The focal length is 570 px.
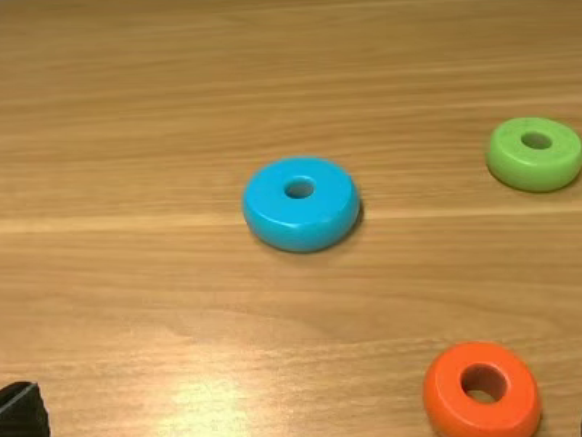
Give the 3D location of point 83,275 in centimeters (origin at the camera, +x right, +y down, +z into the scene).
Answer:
(-10.6, 2.9, 29.4)

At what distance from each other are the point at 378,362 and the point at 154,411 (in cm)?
9.5

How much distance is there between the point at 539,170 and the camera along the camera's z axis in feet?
0.987

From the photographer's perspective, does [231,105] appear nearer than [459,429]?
No

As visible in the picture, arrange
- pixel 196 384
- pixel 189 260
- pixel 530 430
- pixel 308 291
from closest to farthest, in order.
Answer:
pixel 530 430
pixel 196 384
pixel 308 291
pixel 189 260

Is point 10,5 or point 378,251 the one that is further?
point 10,5

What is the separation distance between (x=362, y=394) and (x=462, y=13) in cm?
38.0

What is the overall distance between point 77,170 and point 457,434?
274 millimetres

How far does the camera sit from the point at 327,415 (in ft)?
0.738

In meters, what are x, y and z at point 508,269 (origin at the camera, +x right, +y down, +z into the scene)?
(0.106, 0.025, 0.273)

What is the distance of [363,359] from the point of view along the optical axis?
243mm

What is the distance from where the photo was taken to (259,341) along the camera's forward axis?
0.254 m

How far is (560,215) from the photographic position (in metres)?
0.297

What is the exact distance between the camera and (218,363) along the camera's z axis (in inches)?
9.75

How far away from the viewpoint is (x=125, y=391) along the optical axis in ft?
0.794

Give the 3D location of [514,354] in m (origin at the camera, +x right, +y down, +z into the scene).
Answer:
(0.086, 0.053, 0.215)

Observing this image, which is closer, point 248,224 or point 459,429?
point 459,429

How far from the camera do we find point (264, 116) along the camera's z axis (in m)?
0.391

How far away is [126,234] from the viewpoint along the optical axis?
315 mm

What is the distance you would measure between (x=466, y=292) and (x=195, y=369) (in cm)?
12.9

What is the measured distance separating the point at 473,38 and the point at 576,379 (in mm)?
312

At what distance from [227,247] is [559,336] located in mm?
165

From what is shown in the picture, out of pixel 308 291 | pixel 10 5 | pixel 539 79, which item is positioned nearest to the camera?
pixel 308 291
